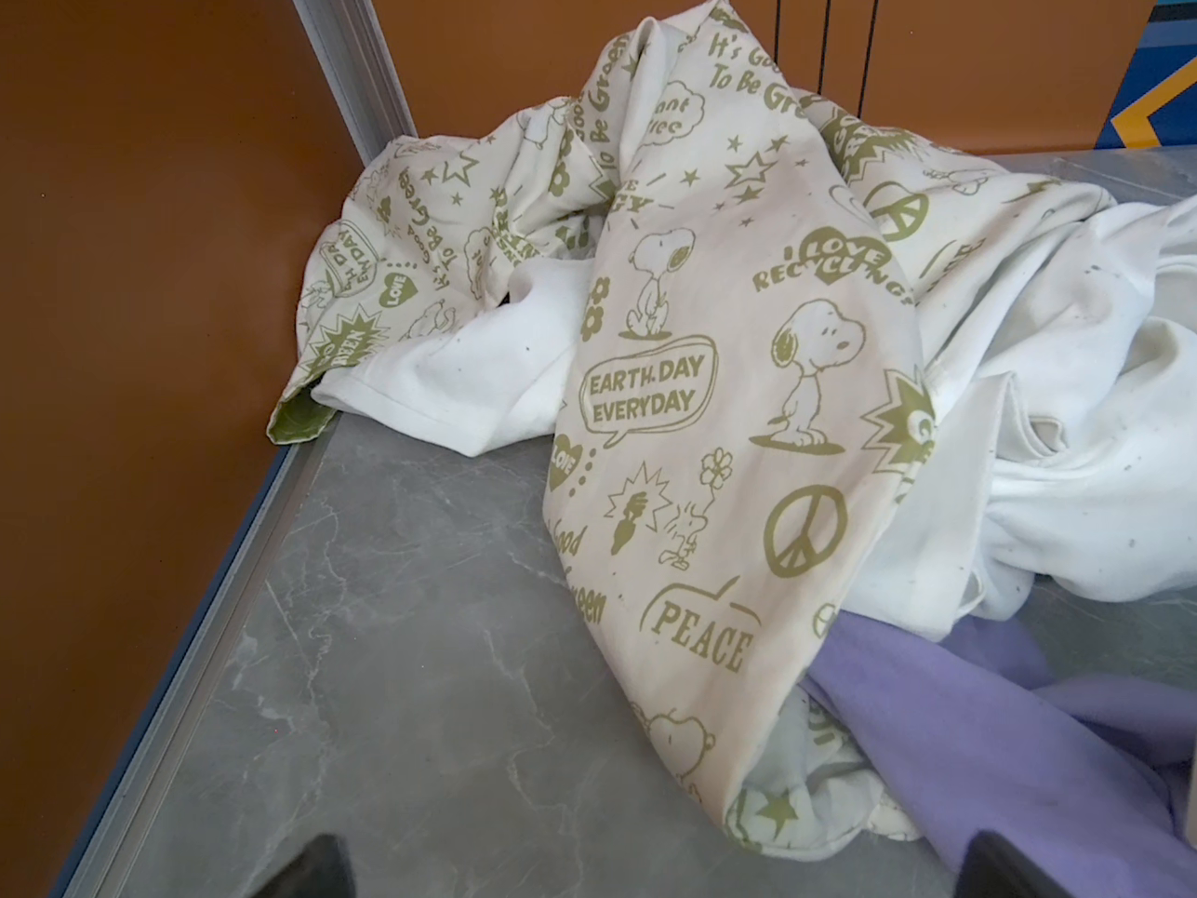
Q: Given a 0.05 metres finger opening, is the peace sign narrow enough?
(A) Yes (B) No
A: A
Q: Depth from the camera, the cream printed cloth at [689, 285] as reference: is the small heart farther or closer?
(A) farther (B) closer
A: A
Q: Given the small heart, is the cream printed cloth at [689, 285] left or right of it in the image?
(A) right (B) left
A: A
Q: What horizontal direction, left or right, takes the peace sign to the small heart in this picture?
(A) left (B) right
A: A
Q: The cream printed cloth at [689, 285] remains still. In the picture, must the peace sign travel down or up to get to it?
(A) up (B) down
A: A
